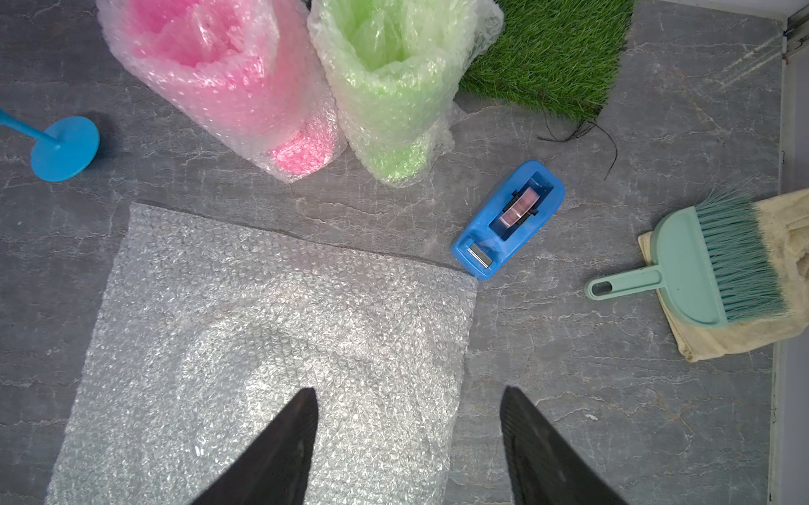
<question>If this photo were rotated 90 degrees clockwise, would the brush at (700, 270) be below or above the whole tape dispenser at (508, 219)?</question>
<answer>below</answer>
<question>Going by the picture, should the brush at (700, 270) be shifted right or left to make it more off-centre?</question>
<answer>right</answer>
